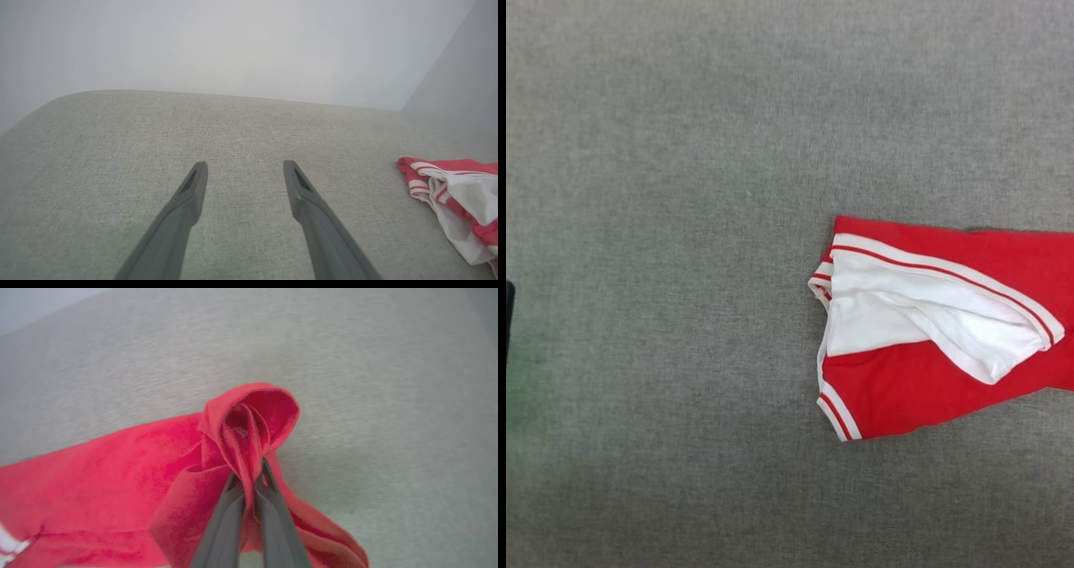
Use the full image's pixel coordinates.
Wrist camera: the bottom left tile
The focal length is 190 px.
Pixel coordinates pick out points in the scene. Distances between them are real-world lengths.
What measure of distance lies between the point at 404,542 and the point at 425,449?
0.078 meters

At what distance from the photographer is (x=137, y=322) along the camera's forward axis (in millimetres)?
232

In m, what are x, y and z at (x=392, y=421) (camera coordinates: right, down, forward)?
(0.127, -0.004, 0.169)

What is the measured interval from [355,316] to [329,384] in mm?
86

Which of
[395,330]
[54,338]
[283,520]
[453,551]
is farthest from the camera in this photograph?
[54,338]

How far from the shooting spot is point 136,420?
7.52 inches

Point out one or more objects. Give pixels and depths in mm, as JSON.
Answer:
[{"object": "garment", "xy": [116, 483], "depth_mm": 157}]

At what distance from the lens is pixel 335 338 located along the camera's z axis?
19.6 cm

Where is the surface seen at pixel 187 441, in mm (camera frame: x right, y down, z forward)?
(-52, 13, 164)

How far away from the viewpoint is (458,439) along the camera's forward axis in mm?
159

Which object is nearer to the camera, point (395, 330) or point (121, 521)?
point (121, 521)

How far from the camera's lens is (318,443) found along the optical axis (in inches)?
6.71

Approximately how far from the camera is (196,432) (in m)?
0.166

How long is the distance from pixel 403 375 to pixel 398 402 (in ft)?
0.093

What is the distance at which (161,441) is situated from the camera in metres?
0.165

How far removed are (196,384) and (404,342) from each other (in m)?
0.212

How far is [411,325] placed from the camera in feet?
0.631
